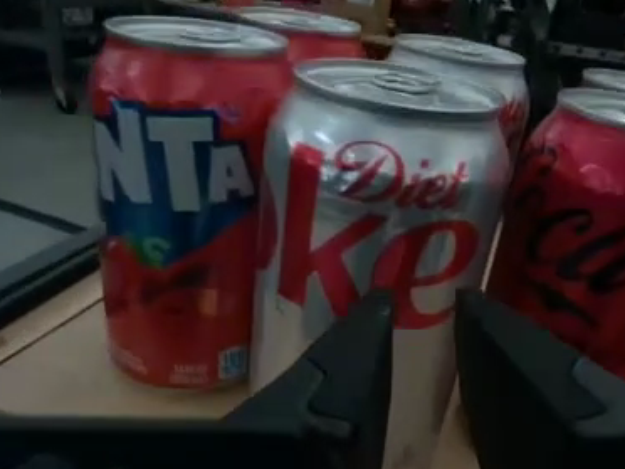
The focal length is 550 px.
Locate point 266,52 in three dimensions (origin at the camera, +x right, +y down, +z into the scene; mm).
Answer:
(-13, -51, 153)

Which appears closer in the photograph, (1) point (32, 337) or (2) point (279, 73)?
(2) point (279, 73)

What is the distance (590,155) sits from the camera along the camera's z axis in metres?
0.132

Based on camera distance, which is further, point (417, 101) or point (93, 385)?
point (93, 385)

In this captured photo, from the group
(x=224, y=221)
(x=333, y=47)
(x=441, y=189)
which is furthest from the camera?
(x=333, y=47)

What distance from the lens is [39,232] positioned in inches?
88.60

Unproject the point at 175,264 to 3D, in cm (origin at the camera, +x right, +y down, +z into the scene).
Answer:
(-4.0, 0.9, 16.6)

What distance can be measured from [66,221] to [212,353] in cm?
235.5

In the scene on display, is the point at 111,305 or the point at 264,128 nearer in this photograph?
the point at 264,128

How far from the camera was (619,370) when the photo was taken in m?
0.144

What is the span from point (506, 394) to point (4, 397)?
0.605 feet

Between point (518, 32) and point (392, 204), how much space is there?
0.444 m

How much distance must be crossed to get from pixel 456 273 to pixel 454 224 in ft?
0.050

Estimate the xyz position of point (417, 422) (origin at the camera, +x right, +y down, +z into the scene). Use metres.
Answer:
(0.031, 0.054, 0.156)

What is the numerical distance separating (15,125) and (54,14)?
72.3cm

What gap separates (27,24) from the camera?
3672 millimetres

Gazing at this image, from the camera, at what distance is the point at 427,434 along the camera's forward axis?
163 mm

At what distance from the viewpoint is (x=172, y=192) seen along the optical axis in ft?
0.507

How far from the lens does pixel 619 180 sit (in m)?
0.127

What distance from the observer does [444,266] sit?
0.127 meters

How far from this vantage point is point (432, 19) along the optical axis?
117.85 inches

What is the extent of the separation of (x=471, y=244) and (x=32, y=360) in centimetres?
17.0

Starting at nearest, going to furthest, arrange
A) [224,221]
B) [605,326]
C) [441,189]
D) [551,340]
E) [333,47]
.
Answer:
[551,340] < [441,189] < [605,326] < [224,221] < [333,47]
